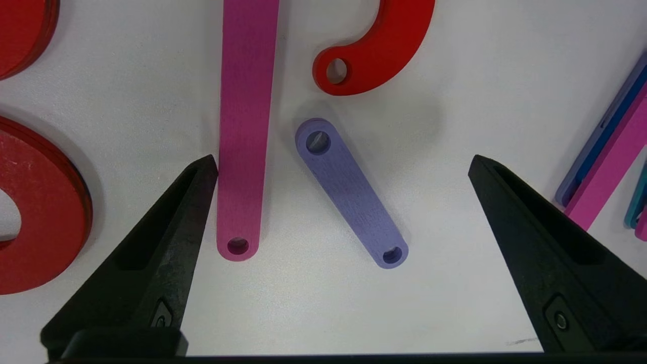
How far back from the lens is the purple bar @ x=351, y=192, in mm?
That's 143mm.
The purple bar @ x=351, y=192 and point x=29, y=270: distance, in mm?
About 132mm.
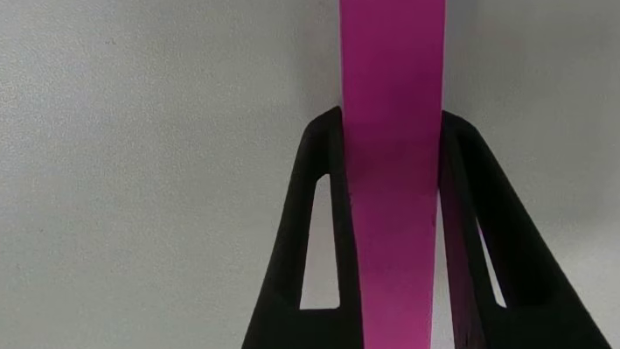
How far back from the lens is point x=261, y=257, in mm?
That's 140mm.
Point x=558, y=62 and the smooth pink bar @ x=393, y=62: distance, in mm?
About 39mm.
